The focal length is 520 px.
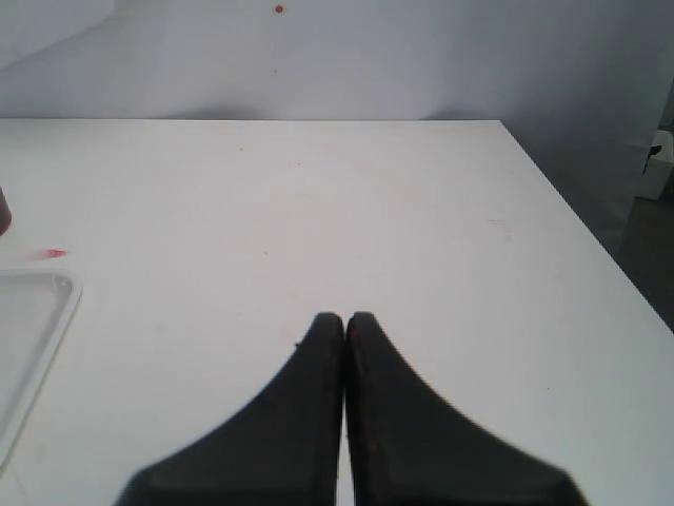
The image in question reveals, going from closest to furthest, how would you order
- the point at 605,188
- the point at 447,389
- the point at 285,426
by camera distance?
the point at 285,426, the point at 447,389, the point at 605,188

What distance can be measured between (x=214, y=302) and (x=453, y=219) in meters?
0.24

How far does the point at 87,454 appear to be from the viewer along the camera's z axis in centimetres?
28.1

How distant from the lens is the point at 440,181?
556mm

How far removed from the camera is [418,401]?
0.257 feet

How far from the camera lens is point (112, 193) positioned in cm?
51.1

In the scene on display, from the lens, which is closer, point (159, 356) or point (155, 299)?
point (159, 356)

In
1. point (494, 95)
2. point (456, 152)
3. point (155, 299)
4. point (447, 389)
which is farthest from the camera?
point (494, 95)

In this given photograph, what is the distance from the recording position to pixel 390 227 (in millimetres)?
478

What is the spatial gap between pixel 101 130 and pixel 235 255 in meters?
0.32

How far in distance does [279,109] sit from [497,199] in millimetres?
311

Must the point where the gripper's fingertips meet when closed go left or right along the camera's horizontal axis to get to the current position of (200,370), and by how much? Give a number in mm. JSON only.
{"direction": "left", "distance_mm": 88}

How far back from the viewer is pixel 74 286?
1.270 feet

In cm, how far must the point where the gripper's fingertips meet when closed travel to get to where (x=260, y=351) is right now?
23.7

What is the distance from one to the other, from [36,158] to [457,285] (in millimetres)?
466

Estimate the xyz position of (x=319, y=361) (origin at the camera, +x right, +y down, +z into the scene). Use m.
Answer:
(-0.003, 0.023, 0.092)

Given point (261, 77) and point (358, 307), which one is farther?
point (261, 77)

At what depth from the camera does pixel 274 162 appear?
1.902 ft

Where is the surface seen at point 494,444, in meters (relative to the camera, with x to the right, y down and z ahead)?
(0.020, 0.026, 0.065)

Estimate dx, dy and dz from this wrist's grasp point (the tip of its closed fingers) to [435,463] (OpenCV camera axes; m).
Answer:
(0.010, -0.008, -0.061)

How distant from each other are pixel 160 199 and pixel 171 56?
22.4 cm

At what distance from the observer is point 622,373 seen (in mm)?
344

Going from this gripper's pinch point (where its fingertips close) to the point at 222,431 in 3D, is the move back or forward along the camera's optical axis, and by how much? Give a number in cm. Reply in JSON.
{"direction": "back", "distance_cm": 5.2}

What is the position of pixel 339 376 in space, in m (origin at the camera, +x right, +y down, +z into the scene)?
(0.001, 0.026, 0.094)

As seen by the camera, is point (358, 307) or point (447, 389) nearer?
point (447, 389)

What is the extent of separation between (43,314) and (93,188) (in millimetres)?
186

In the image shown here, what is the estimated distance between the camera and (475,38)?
0.64 m
